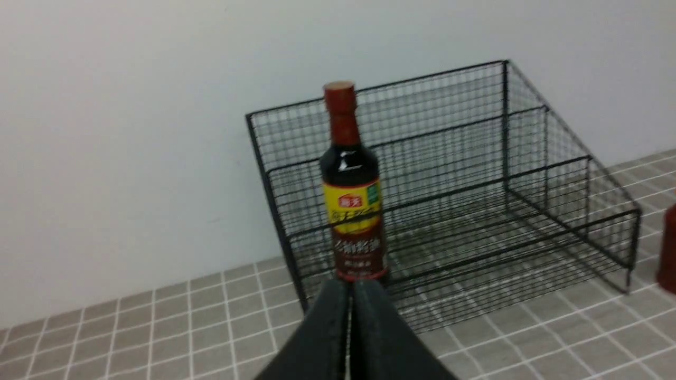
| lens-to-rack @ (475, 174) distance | 29.8 inches |
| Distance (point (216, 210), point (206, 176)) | 2.1 inches |
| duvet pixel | not in view |
